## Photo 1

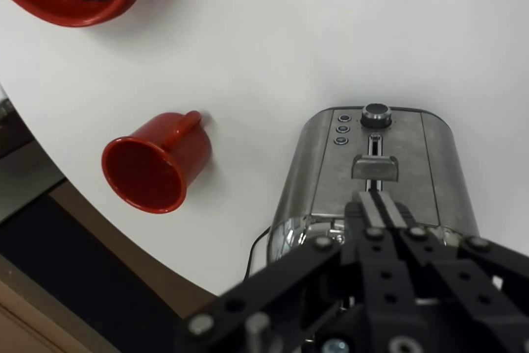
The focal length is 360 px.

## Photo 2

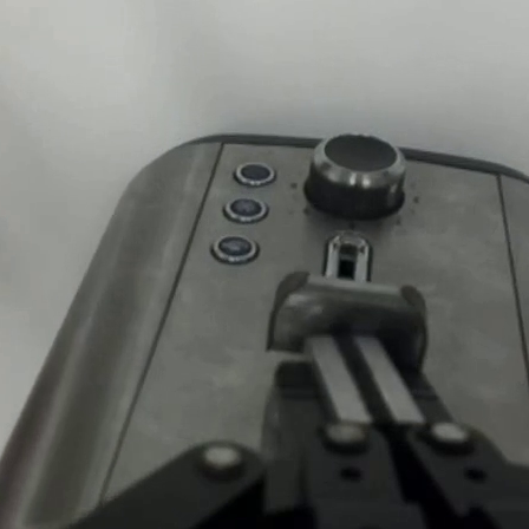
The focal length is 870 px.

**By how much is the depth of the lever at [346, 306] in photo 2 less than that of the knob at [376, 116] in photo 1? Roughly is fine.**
142 mm

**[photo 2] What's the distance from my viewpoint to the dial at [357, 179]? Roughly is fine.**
230 mm

